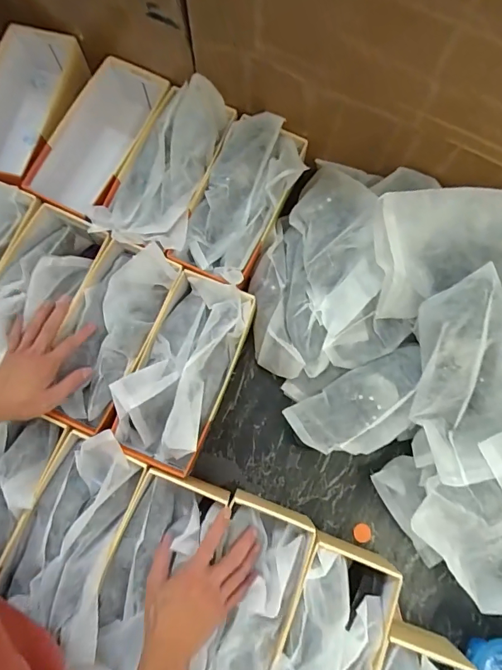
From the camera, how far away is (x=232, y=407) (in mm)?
706

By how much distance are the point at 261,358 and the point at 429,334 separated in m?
0.249

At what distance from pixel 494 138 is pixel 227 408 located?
531 mm

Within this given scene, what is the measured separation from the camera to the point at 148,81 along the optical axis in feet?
2.484

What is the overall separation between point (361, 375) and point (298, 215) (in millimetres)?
266

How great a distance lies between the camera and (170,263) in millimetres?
648

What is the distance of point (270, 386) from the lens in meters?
0.702

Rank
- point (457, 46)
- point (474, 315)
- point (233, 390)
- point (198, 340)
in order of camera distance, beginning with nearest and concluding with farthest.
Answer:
1. point (457, 46)
2. point (474, 315)
3. point (198, 340)
4. point (233, 390)

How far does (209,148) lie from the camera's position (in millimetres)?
726

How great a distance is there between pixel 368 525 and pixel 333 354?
27.2 centimetres

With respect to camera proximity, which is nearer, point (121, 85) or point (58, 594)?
point (58, 594)

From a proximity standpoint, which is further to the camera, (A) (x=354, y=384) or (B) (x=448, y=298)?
(A) (x=354, y=384)

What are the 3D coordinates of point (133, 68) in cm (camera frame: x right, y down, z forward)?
(-20.7, -46.7, 75.4)

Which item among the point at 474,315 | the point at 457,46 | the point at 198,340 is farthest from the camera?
the point at 198,340

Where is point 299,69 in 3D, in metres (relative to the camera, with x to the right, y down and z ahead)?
(0.068, -0.373, 0.603)

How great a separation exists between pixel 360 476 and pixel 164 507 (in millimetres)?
307

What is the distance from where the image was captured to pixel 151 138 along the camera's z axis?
715 millimetres

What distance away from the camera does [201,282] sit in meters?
0.653

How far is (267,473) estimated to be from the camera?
68.0 centimetres

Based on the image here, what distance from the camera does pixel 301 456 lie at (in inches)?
27.02

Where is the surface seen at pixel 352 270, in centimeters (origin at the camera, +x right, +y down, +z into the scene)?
(14.4, -9.1, 60.8)

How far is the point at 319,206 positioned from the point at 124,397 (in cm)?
39.7

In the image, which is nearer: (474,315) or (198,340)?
(474,315)
